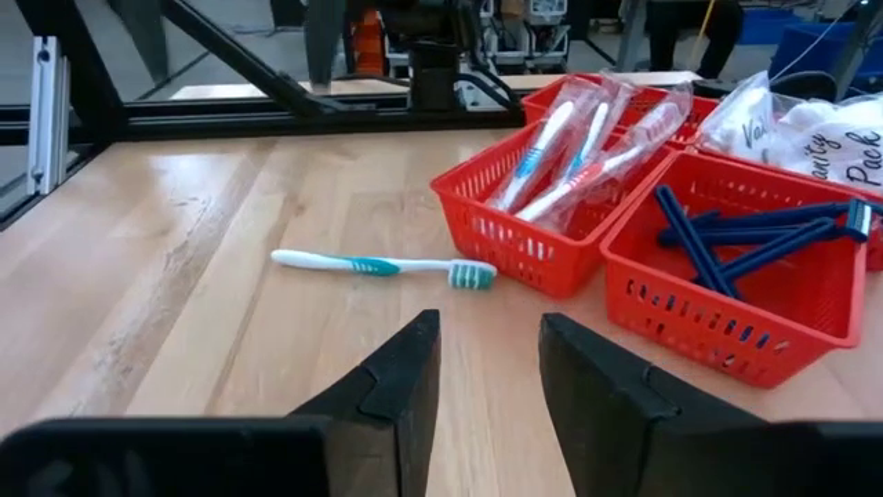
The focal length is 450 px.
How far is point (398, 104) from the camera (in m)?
0.52
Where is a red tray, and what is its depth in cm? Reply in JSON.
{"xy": [553, 249], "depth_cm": 25.5}
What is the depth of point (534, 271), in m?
0.28
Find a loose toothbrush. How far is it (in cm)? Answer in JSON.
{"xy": [375, 265], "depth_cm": 30.3}
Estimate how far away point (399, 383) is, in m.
0.07
